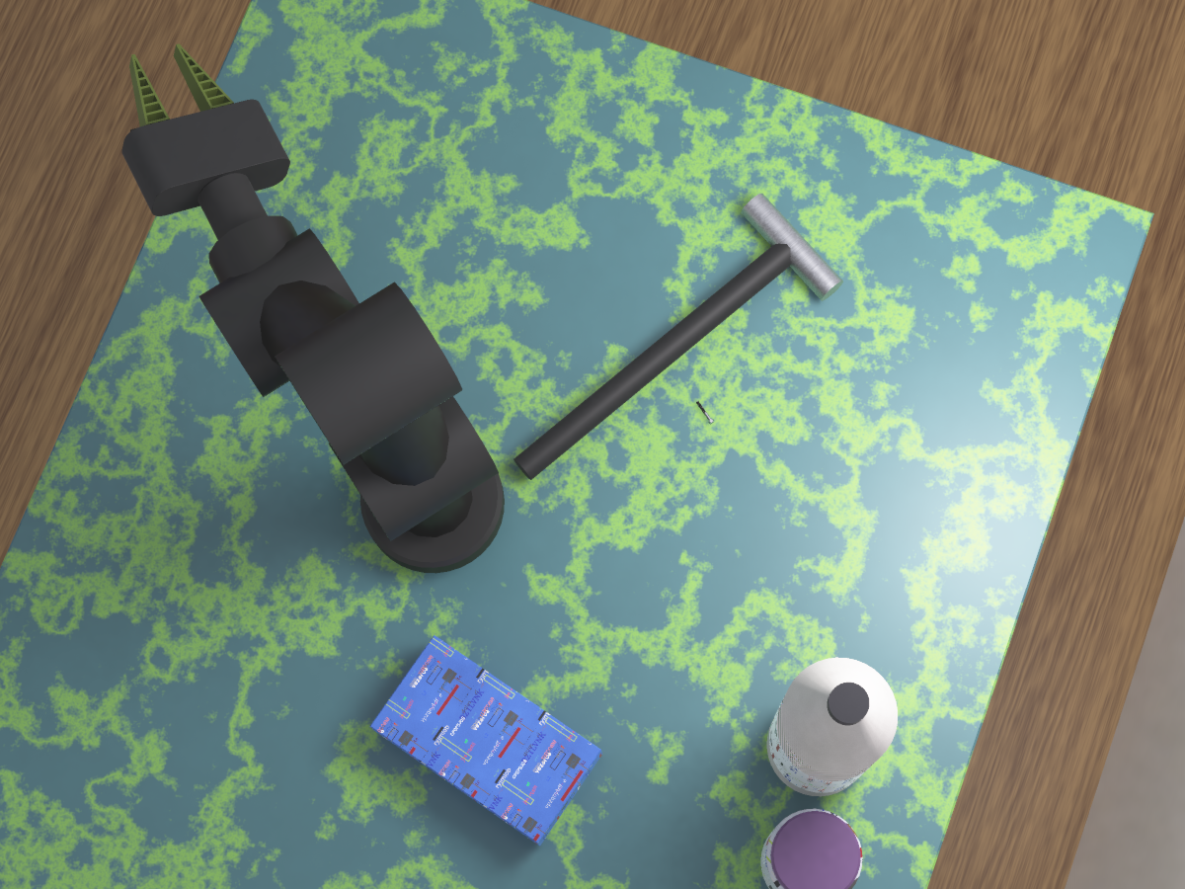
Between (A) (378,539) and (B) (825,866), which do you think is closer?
(B) (825,866)

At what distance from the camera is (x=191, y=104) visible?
299.0cm

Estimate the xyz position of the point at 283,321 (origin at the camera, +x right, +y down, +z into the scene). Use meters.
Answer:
(-0.236, -0.094, 1.696)

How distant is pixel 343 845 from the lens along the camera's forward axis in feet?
6.279

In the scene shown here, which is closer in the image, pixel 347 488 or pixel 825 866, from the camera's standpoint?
pixel 825 866

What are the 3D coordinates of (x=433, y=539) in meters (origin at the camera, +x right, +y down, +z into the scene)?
(-0.139, 0.083, 1.938)

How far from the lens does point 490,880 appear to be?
1904 millimetres

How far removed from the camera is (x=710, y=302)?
1.993 metres

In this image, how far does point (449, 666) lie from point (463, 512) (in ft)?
0.436

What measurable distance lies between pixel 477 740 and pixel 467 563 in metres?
0.164

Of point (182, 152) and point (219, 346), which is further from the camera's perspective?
point (219, 346)

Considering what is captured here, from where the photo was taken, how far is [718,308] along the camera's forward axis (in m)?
1.991

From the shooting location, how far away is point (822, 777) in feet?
5.732

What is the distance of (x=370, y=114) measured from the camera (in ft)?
6.788

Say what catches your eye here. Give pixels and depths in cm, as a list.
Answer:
- bottle [831,726]: 164.6 cm
- box [487,740]: 189.0 cm

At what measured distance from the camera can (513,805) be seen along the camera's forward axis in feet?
6.157

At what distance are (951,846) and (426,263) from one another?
1134 mm

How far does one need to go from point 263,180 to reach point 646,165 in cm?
38.6
